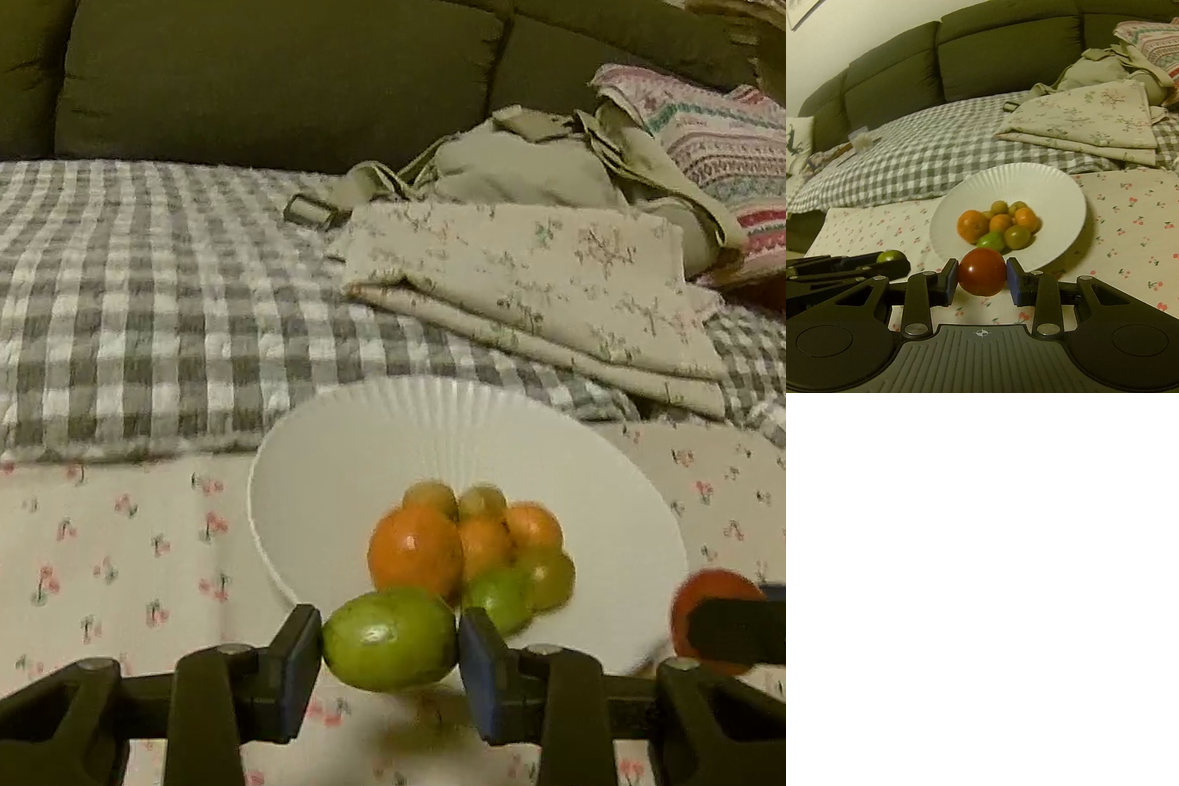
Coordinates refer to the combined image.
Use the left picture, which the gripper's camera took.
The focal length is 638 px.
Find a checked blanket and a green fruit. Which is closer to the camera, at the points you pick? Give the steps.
Checked blanket: at (16, 307), depth ≈ 31.8 cm
Green fruit: at (388, 638), depth ≈ 14.1 cm
Depths: 14.1 < 31.8
Answer: green fruit
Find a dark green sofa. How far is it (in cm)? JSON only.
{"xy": [229, 51], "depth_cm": 64.4}
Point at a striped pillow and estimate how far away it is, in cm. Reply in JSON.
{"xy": [766, 171], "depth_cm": 54.0}
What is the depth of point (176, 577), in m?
0.27
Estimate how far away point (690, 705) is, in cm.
7.9
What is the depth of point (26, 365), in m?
0.31
